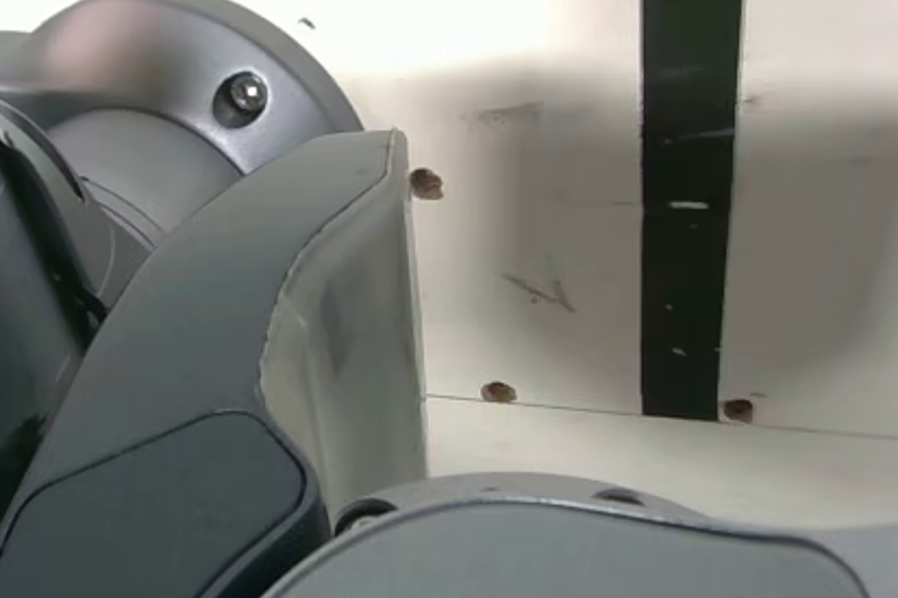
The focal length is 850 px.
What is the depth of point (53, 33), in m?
0.203
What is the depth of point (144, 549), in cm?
6.4
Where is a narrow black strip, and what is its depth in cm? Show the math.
Position in the image: (692, 111)
Edges: (642, 118), (735, 123)
Size in the image = √((735 - 642)² + (123 - 118)²) = 93 px
Actual size ≈ 2.0 cm
Depth = focal length × actual size / size in the image = 850 × 2.0 / 93 = 18.3 cm
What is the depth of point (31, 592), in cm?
6.2
